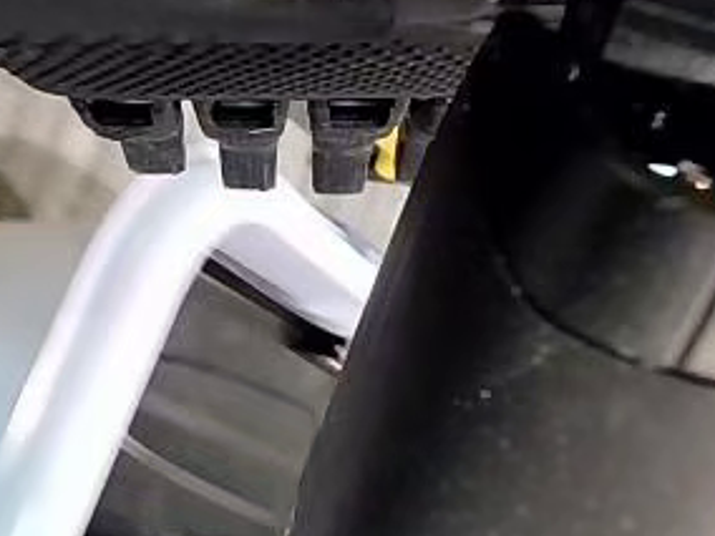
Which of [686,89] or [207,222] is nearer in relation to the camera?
[686,89]

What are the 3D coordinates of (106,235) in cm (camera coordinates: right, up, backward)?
(-8.5, 1.0, -25.2)

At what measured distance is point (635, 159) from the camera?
58mm

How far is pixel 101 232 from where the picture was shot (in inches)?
9.98

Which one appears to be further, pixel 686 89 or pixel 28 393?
pixel 28 393

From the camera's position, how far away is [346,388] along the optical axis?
0.260 feet

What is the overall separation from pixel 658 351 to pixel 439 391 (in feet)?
0.06

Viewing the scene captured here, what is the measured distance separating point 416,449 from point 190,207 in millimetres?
201

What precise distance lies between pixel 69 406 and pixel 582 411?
0.21m

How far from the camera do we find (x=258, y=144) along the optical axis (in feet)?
0.56

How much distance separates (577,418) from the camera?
6.5 cm

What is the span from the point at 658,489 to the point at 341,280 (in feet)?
0.98

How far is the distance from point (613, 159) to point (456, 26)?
1.01 inches

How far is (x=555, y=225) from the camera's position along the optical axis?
60mm

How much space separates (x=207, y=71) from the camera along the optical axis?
3.78 inches

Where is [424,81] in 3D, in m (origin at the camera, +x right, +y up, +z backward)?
(0.008, 0.024, -0.098)

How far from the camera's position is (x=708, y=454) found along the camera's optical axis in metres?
0.07

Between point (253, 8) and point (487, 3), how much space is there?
0.059 feet

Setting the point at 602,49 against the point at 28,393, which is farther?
the point at 28,393

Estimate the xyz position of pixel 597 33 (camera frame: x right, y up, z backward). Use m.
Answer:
(0.018, 0.017, -0.058)

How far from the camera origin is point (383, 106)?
131 millimetres
